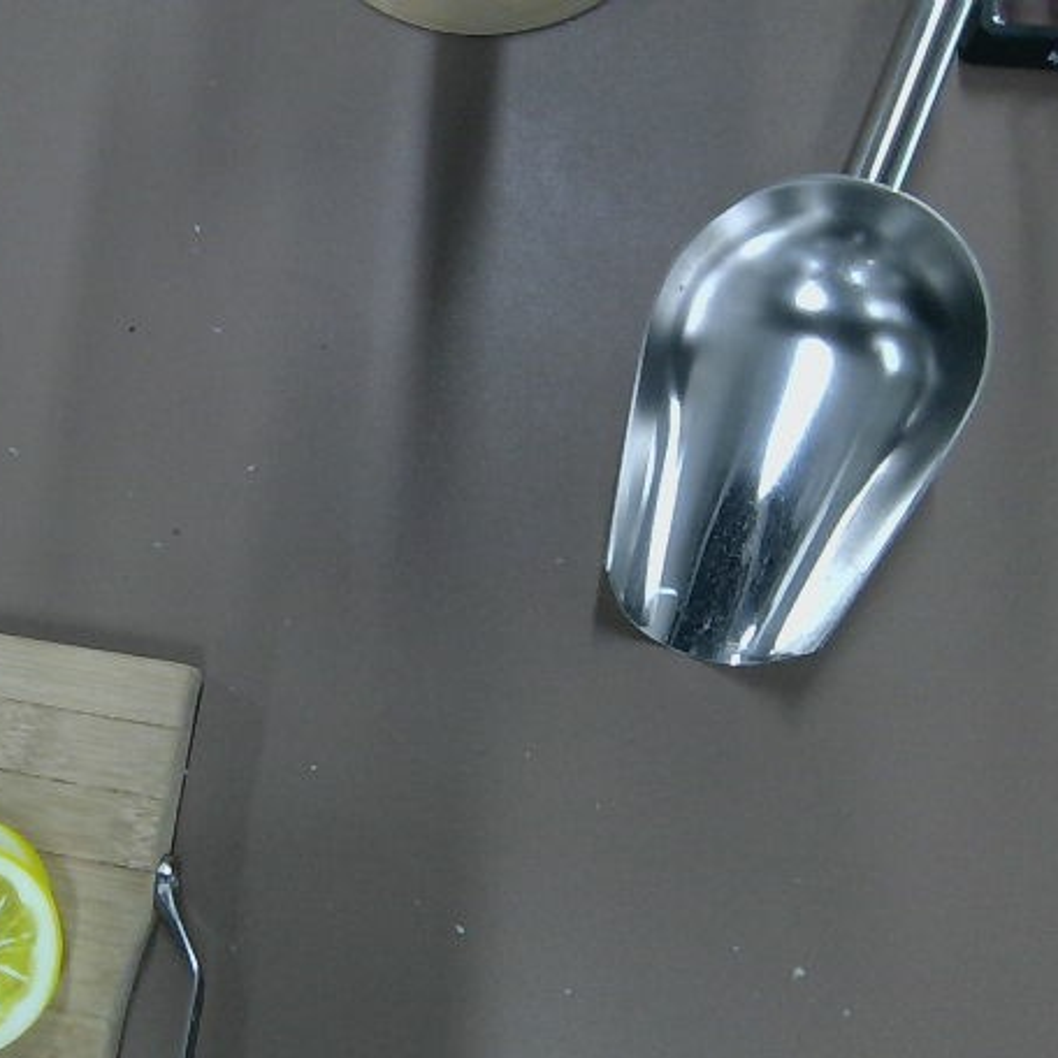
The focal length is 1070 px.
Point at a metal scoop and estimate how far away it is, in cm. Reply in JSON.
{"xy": [792, 416], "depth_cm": 33.2}
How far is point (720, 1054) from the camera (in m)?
0.327
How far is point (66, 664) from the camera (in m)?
0.350
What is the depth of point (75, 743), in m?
0.344
